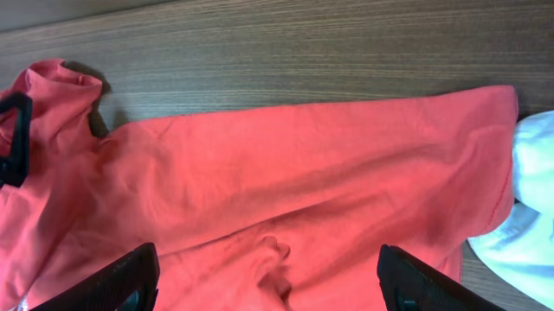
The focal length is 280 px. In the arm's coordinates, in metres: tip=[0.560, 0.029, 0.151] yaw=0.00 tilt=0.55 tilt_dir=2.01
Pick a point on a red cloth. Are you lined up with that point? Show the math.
Red cloth: pixel (268, 193)
Where the gripper would land: (320, 205)
Gap right in the picture ≈ -0.047 m
Gap up in the picture ≈ 0.011 m
Picture right, in the arm's axes = (cos(yaw), sin(yaw)) = (cos(0.00), sin(0.00)) = (1.000, 0.000)
Picture up, in the arm's axes = (-sin(yaw), cos(yaw)) = (0.000, 1.000)
Move = gap right * picture right + gap up * picture up = -0.047 * (1.000, 0.000) + 0.011 * (0.000, 1.000) = (-0.047, 0.011) m
New position = tip + move = (0.560, 0.029) + (-0.047, 0.011) = (0.513, 0.040) m
Length of the move = sqrt((-0.047)^2 + 0.011^2) = 0.048 m
Lined up (within 0.02 m)? 0.048 >= 0.02, so no
